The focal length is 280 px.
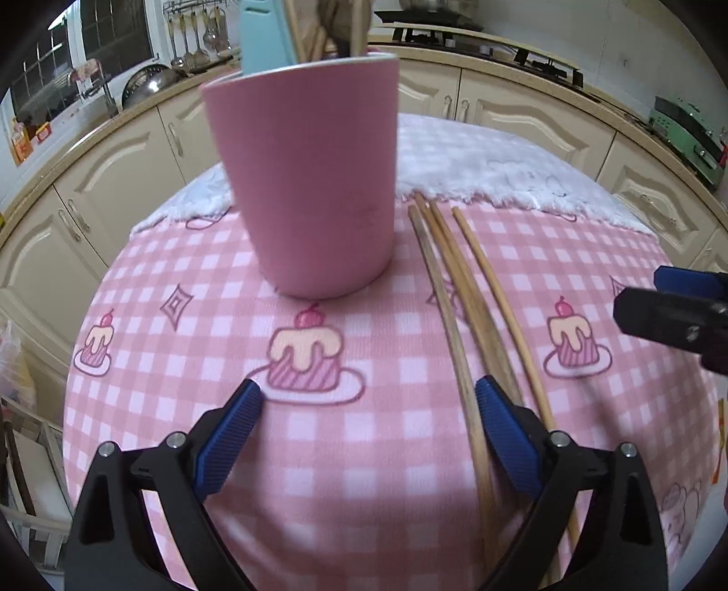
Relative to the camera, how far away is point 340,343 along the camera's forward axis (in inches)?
5.11

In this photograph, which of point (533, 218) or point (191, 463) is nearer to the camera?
point (191, 463)

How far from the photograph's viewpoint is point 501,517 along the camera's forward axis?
8.0 centimetres

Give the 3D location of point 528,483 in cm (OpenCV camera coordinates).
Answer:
(4.9, 5.4, 6.1)

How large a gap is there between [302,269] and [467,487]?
0.120m

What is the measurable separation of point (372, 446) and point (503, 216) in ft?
0.585

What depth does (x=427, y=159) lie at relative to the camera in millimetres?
228

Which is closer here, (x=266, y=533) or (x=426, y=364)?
(x=266, y=533)

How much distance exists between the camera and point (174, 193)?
0.802 meters

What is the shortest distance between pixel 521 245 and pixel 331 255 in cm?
13.0

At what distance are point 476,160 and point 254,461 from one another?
288 millimetres

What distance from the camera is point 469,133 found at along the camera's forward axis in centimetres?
27.3

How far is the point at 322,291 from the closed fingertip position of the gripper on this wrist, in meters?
0.047

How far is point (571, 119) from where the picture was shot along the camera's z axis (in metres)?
0.409

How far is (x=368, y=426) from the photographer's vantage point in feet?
0.354

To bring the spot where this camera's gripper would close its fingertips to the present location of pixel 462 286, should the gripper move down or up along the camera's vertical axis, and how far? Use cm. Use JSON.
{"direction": "up", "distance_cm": 4.4}

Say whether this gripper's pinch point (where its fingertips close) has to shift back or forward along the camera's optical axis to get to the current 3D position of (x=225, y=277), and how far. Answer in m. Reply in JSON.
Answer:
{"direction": "forward", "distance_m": 0.024}

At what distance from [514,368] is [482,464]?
0.160 ft

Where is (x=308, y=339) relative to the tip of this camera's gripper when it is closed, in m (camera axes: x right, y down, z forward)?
(-0.028, -0.018, 0.001)

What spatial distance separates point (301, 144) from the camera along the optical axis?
7.7cm

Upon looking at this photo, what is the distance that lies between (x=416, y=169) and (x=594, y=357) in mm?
195

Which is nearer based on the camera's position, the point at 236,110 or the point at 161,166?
the point at 236,110

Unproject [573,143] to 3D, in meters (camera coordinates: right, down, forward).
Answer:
(0.497, -0.387, 0.451)

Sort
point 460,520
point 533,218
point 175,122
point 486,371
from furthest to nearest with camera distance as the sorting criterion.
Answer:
point 175,122, point 533,218, point 486,371, point 460,520

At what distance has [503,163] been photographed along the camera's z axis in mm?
231

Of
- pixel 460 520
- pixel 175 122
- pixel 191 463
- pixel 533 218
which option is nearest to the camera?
pixel 191 463

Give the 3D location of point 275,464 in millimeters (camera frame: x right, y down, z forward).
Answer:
(-38, 66, 98)
